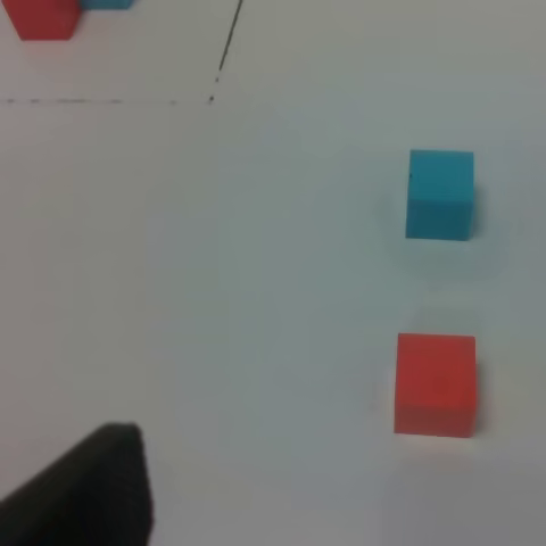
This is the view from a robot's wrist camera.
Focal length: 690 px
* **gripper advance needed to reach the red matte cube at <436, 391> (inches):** 7.6
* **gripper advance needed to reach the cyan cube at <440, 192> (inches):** 11.8
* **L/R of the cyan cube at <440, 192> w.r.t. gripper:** right
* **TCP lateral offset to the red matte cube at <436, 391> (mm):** right by 38
